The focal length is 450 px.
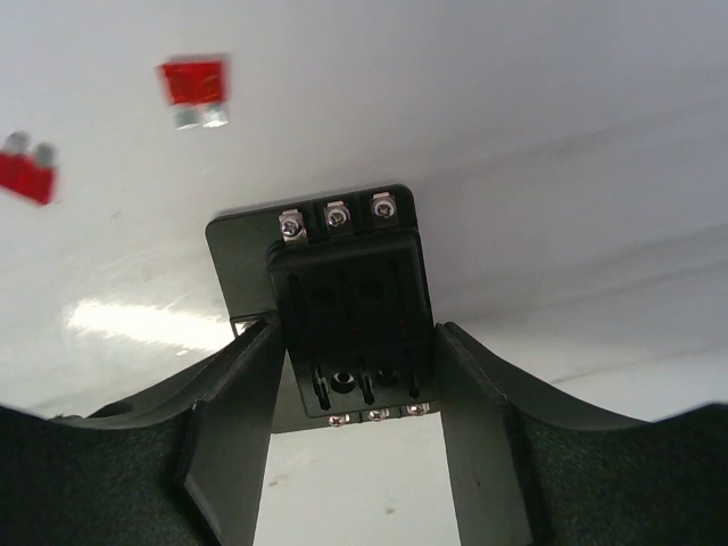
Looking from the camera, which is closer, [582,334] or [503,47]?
[503,47]

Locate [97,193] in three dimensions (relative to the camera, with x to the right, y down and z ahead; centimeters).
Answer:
(-9.3, -2.8, 15.2)

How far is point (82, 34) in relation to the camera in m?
0.137

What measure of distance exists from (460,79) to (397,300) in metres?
0.071

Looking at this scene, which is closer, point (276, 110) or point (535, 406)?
point (535, 406)

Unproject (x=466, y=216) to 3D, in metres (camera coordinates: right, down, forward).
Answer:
(0.034, -0.020, 0.151)

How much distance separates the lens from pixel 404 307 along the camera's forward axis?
140 mm

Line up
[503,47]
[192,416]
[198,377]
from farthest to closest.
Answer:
1. [503,47]
2. [198,377]
3. [192,416]

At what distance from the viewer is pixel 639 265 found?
15.4 cm

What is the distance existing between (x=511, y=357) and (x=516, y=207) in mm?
56

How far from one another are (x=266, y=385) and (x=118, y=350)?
83 millimetres

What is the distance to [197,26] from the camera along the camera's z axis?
135mm

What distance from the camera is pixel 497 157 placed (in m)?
0.145

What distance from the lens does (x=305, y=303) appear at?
141 millimetres

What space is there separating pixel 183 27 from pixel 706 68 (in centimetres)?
16.0

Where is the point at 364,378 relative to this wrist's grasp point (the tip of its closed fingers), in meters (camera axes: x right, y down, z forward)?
(0.005, 0.016, 0.000)

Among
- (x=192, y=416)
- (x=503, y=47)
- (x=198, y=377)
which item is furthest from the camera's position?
(x=503, y=47)

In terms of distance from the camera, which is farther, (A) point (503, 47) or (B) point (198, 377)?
(A) point (503, 47)

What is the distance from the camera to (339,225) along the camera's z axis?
14.2 cm

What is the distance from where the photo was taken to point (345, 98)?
140 millimetres

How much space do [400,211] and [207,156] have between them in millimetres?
66

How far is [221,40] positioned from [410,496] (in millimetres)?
185

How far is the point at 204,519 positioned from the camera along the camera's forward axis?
75 mm

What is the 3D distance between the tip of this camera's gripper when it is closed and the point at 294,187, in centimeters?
5.1

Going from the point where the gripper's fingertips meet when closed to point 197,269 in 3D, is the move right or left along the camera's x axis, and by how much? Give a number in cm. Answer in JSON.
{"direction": "left", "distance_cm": 5.5}

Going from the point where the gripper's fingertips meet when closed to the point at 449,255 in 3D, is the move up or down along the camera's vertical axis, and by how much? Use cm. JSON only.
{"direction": "up", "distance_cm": 2.5}

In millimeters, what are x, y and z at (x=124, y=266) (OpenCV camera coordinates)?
(-88, -3, 160)
